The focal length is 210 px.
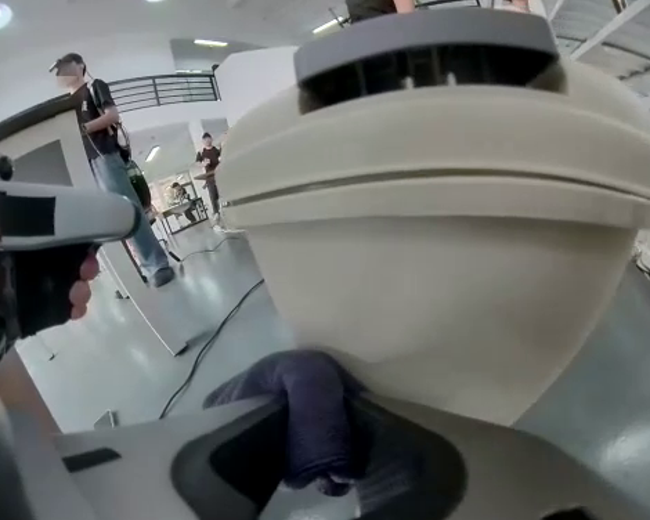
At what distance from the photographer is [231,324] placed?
0.631 meters

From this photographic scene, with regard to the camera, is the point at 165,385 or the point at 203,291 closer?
the point at 165,385

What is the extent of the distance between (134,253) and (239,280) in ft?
3.371

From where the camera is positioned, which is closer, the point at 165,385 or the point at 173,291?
the point at 165,385

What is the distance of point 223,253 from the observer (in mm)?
1457

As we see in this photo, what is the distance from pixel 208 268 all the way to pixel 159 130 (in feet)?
16.829

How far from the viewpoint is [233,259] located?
1272mm

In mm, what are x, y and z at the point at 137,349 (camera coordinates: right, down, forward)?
(-723, 322, 581)

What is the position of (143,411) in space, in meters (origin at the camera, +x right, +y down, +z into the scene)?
(-0.467, 0.372, 0.336)

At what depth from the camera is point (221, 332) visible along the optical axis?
59.6 cm

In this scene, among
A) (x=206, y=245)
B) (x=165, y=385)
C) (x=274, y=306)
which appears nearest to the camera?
(x=165, y=385)

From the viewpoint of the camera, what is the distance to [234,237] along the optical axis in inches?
75.00

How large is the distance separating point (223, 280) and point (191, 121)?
5410 mm

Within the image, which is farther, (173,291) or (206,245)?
(206,245)

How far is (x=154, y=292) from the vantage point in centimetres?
109.1

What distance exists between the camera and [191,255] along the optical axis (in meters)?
1.715

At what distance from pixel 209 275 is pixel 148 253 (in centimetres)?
61.5

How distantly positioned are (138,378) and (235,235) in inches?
63.69

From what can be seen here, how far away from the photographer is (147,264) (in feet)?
4.024

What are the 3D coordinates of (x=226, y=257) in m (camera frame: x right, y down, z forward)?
(-0.673, -0.025, 1.342)

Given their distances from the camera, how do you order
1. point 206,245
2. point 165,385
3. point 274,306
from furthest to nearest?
1. point 206,245
2. point 274,306
3. point 165,385

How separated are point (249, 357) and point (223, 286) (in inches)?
20.89

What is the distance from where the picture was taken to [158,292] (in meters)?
1.072
